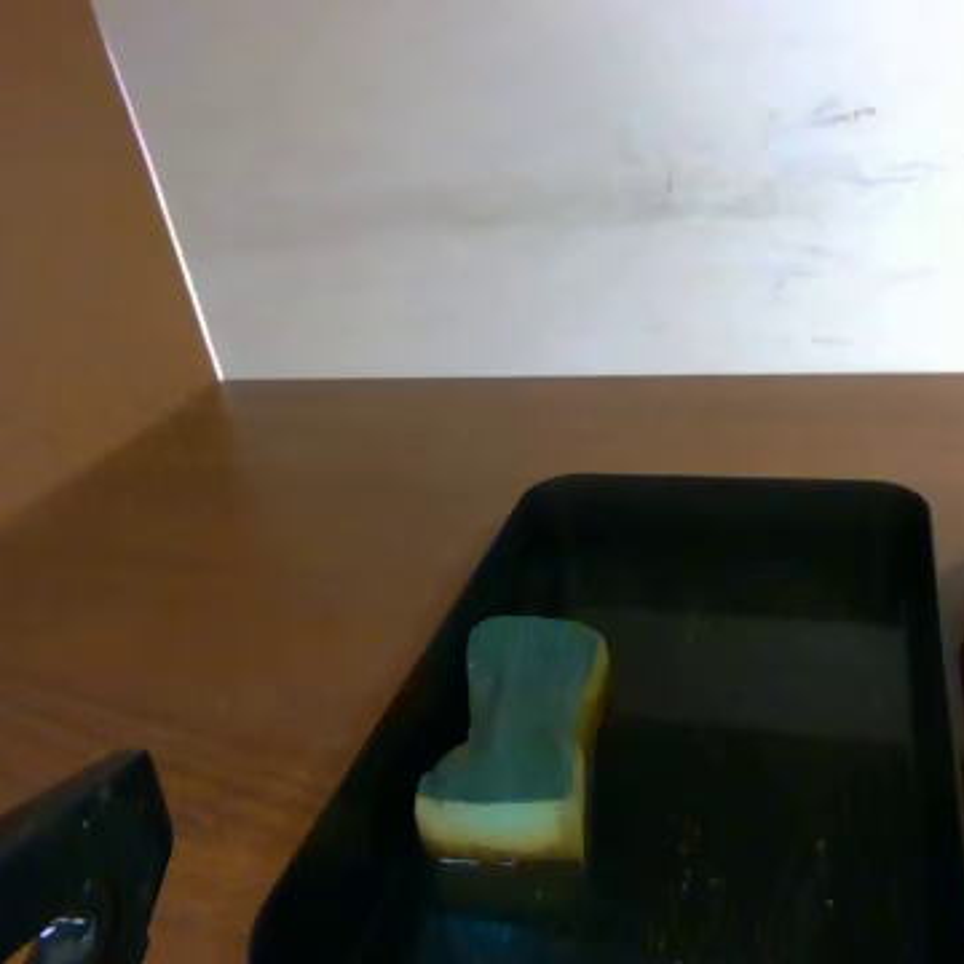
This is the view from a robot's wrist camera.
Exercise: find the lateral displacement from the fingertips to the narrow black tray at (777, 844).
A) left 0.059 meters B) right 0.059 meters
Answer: B) right 0.059 meters
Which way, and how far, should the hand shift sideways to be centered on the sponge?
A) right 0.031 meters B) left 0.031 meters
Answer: B) left 0.031 meters
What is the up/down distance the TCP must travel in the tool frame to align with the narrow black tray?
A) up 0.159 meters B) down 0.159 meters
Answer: B) down 0.159 meters
